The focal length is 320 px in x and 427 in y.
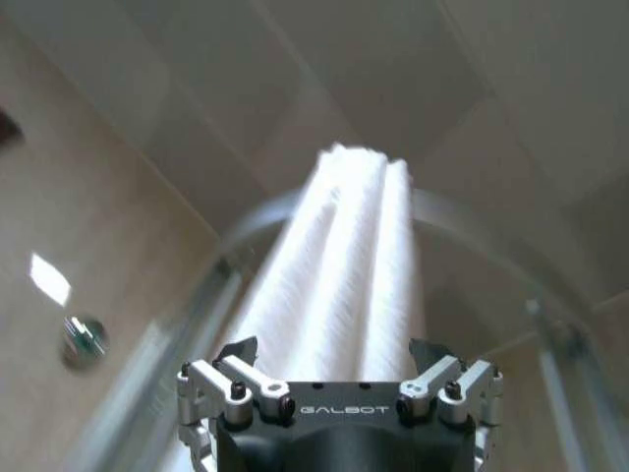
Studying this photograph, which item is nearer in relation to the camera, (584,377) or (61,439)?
(584,377)

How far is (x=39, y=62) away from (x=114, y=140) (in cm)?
25.2

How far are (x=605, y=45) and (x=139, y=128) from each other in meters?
1.20

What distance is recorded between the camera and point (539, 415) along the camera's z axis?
837mm

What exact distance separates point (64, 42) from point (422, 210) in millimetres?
1117

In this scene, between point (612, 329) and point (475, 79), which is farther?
point (612, 329)

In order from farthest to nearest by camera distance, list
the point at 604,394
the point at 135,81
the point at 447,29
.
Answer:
the point at 135,81 > the point at 447,29 > the point at 604,394

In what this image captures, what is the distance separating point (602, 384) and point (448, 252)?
1.646 feet

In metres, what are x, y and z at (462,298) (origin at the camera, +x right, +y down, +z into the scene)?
(0.449, 0.135, 0.967)

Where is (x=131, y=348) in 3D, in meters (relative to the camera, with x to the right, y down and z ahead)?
(-0.477, 0.212, 0.821)

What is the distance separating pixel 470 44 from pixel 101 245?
0.99 metres

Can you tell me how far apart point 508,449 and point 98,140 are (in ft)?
4.50

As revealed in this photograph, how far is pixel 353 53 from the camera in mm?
739

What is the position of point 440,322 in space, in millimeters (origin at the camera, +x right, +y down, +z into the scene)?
(408, 201, 1030)

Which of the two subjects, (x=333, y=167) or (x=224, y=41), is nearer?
(x=333, y=167)

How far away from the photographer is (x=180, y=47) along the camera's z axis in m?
0.86

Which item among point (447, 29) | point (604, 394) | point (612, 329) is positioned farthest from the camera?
point (612, 329)

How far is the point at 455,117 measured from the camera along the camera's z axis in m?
0.74

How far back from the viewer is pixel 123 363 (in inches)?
31.38

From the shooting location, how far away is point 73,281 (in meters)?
0.80

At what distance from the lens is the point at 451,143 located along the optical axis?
76.4 centimetres

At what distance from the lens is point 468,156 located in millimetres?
767

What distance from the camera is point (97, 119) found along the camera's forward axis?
1015 millimetres
